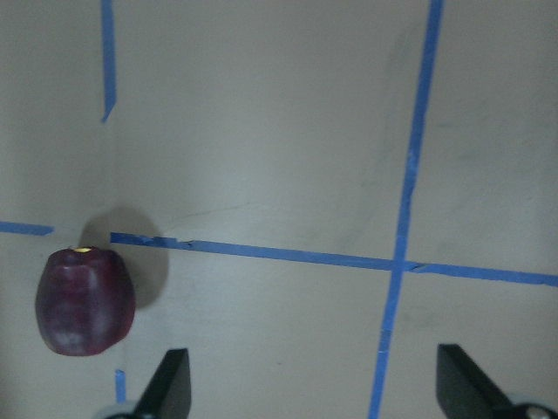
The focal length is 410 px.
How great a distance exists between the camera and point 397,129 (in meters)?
0.31

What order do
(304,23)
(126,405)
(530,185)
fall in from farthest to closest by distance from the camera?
(126,405), (530,185), (304,23)

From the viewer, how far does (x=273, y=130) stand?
31.8cm

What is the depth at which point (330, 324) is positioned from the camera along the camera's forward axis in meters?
0.36

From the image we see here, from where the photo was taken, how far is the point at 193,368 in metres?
0.39

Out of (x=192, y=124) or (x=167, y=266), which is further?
(x=167, y=266)

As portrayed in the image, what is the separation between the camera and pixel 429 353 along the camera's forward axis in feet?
1.19

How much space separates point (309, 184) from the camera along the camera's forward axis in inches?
12.90

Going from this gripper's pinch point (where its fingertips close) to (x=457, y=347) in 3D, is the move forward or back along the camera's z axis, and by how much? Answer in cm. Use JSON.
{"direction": "back", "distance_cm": 2.0}

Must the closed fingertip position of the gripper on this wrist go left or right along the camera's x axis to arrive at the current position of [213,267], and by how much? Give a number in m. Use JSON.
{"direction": "left", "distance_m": 0.071}

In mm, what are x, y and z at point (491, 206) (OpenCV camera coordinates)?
(167, -2, 322)

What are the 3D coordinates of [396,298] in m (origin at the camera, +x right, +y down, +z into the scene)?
(0.100, 0.076, 0.350)

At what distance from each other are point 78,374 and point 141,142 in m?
0.24

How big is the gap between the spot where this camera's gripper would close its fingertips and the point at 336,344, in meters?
0.22

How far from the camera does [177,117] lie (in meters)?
0.32

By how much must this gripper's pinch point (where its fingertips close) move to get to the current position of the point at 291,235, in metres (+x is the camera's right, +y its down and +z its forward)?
(-0.003, -0.036, 0.180)

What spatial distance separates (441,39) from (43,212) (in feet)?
1.15

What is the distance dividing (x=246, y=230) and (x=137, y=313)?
0.435 ft

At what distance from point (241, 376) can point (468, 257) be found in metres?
0.23

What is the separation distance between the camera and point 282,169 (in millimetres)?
326

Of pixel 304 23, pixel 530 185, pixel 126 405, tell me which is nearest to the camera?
pixel 304 23

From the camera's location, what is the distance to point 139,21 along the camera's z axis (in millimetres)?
303

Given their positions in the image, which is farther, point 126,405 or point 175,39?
point 126,405

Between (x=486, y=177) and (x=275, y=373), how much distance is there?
0.25 metres

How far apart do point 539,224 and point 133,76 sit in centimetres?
34.1

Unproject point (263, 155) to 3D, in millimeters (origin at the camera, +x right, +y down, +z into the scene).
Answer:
(-14, -43, 324)

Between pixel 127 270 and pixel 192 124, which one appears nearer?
pixel 192 124
